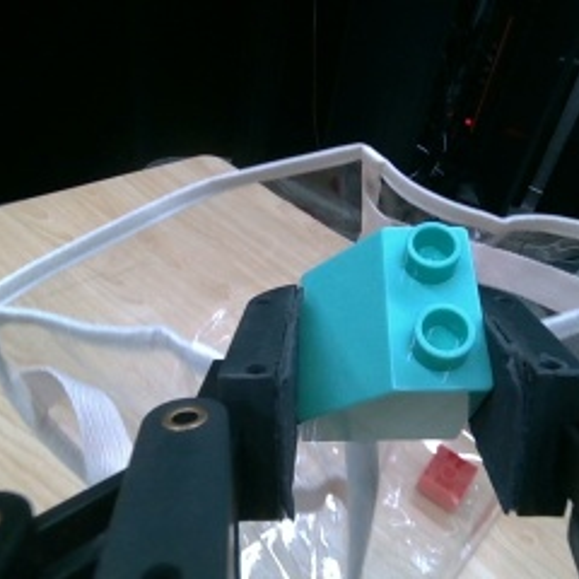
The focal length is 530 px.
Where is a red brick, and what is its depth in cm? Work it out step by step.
Position in the image: (449, 476)
Opposite edges: (433, 501), (460, 459)
Size in the image = sqrt((460 - 433)^2 + (501 - 459)^2) = 50 px
Real size ≈ 3.5 cm
Distance from the camera = focal length * real size / size in the image = 530 * 3.5 / 50 = 37.1 cm
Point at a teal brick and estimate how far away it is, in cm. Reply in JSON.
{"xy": [392, 334], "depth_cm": 7.8}
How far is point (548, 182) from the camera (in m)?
2.031
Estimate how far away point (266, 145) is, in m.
1.745
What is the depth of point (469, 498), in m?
0.373
